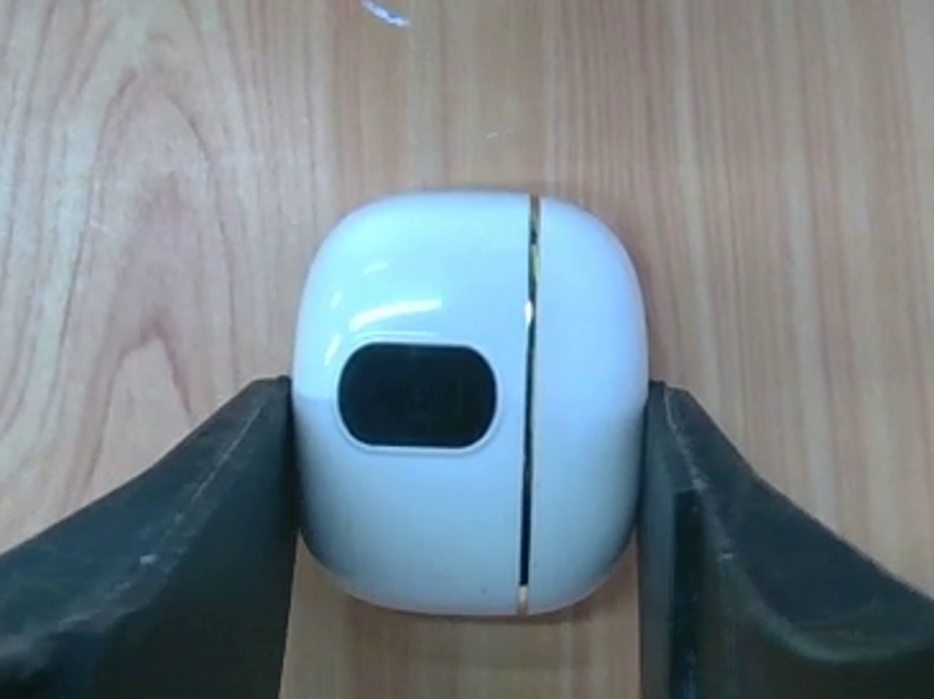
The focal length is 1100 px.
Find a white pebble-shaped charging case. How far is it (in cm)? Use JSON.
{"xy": [465, 401], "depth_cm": 12.9}
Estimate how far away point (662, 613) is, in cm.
10.2
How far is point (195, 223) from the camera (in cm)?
15.7
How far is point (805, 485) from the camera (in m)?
0.154
